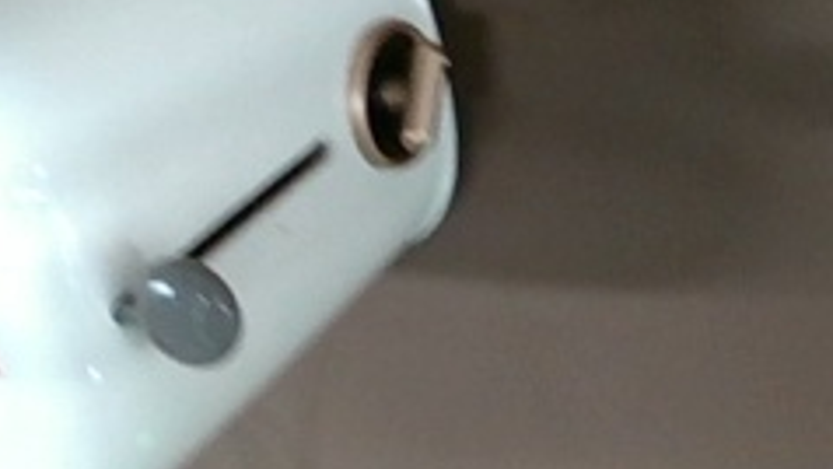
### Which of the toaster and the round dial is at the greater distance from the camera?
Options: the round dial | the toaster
the round dial

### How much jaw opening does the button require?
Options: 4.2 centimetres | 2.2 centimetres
2.2 centimetres

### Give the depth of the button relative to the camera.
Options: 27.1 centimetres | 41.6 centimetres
27.1 centimetres

